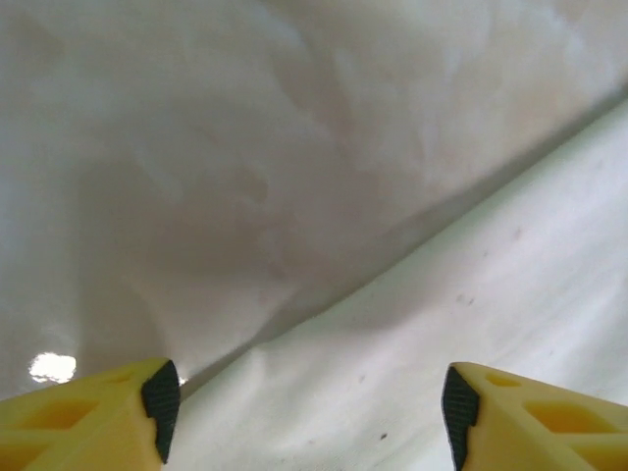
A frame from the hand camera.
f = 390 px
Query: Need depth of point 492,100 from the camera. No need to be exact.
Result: Approximately 11cm.
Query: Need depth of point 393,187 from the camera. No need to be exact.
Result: Approximately 11cm.
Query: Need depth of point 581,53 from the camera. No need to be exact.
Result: Approximately 12cm.
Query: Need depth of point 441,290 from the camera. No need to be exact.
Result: Approximately 12cm.
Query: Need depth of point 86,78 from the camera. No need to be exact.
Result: Approximately 9cm.
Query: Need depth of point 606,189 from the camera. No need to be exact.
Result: Approximately 13cm.
